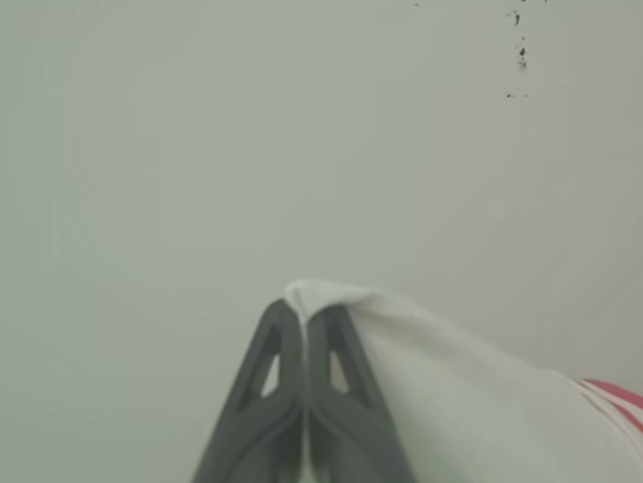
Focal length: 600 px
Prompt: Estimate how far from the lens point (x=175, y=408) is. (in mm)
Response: The depth is 294 millimetres.

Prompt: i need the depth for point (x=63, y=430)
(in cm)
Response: The depth is 29.5 centimetres.

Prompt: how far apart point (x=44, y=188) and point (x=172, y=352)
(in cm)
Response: I'd say 9.9 centimetres.

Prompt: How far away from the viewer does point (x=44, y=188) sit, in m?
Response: Point (x=44, y=188) sits about 0.287 metres away.

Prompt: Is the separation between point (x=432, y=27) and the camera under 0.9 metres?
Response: Yep.

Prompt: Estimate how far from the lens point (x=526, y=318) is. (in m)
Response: I'd say 0.293 metres.

